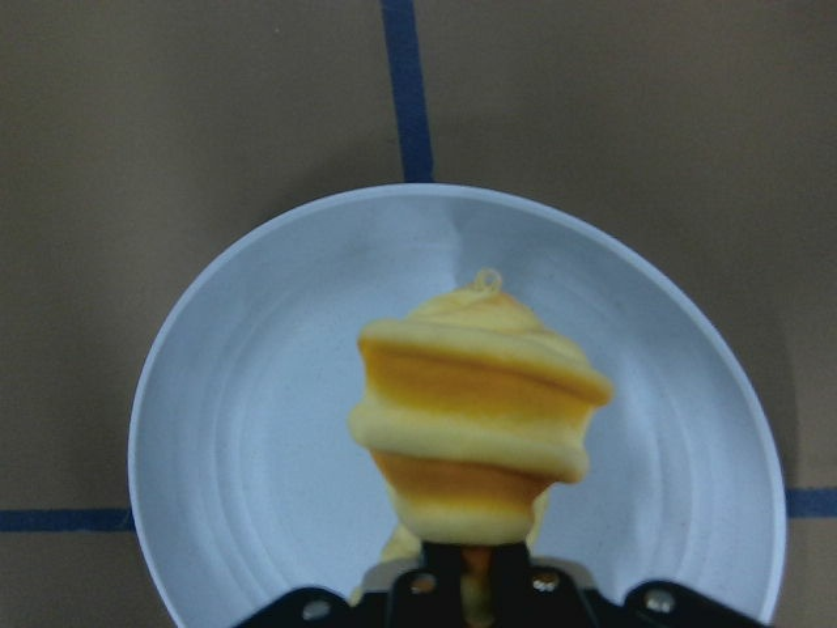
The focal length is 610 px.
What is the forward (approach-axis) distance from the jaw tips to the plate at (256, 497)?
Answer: 2.4 in.
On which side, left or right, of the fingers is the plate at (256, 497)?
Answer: Left.
